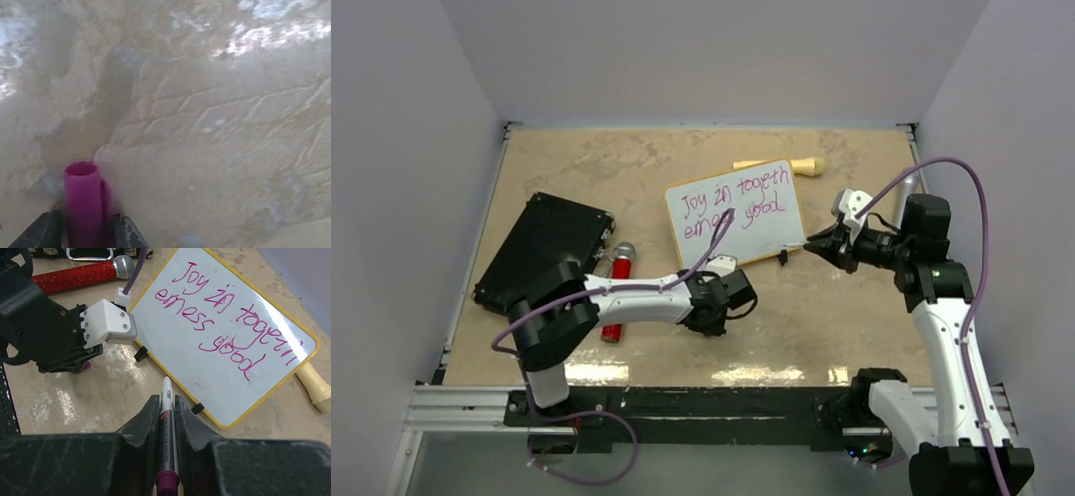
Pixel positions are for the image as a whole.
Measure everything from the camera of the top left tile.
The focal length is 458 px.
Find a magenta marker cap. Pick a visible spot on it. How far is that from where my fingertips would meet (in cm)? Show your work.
Where the fingertips would meet: pixel (86, 222), depth ~ 14.8 cm
Magenta marker cap: pixel (84, 212), depth ~ 13.8 cm
Forward = object depth - fingertip depth = 13.8 - 14.8 = -1.0 cm
Right of the fingertips ~ 0.0 cm
Down from the fingertips ~ -0.5 cm
Distance = sqrt(forward**2 + right**2 + down**2) = sqrt((-1.0)**2 + 0.0**2 + (-0.5)**2) = 1.1 cm
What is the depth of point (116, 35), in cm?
12.6
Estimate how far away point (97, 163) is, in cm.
14.2
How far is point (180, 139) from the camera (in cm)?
13.9
